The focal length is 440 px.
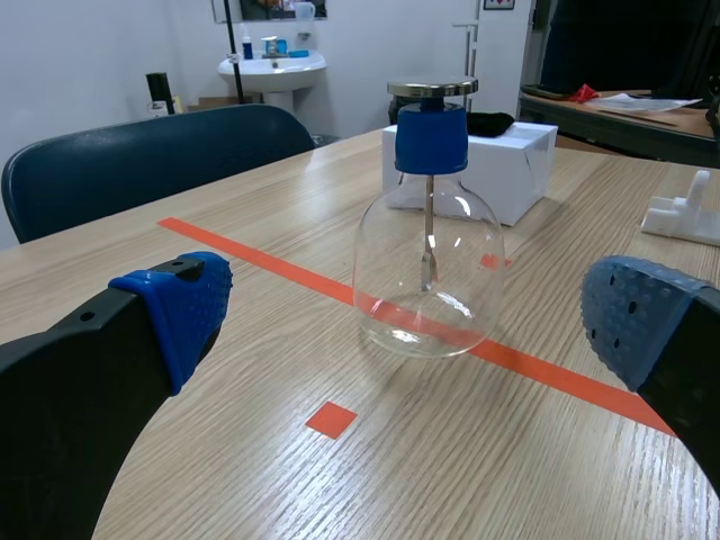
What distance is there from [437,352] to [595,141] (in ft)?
2.890

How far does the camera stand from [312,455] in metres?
0.218

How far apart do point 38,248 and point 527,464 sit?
1.555 feet

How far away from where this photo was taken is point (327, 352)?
11.25 inches

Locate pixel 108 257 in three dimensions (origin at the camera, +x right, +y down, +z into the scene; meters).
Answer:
(-0.239, -0.020, 0.412)

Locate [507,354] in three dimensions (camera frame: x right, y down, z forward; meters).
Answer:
(0.091, 0.049, 0.279)

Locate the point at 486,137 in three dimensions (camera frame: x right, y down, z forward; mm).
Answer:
(120, -138, 433)

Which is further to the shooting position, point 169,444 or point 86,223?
point 86,223

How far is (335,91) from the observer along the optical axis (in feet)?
8.190

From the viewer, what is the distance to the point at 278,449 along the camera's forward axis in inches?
8.71

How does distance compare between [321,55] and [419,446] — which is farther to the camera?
[321,55]

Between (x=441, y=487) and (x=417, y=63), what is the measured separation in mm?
2608

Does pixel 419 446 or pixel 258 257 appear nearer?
pixel 419 446

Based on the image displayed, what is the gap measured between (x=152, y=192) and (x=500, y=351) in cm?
48.9

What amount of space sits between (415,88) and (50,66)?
1.674 m

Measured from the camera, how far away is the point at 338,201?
523mm

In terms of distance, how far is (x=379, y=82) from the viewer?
2488mm

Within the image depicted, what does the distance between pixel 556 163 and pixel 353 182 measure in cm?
29.4

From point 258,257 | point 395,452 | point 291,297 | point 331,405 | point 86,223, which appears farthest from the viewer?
point 86,223

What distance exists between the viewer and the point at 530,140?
1.368 ft

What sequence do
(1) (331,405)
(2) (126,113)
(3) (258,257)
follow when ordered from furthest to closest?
(2) (126,113), (3) (258,257), (1) (331,405)

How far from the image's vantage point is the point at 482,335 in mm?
258

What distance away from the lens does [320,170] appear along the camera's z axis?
2.106ft
